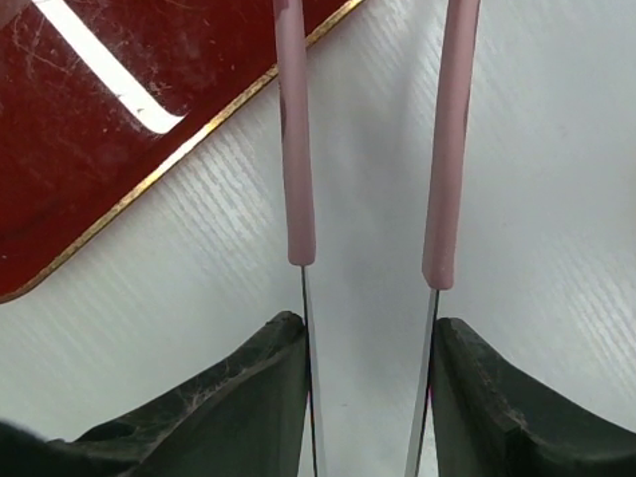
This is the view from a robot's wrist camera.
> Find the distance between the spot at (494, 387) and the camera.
8.7 cm
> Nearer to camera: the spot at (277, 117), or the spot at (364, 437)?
the spot at (277, 117)
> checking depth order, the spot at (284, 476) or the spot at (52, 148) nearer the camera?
the spot at (284, 476)
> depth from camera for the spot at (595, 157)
17.5 cm
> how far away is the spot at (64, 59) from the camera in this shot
17.2 cm
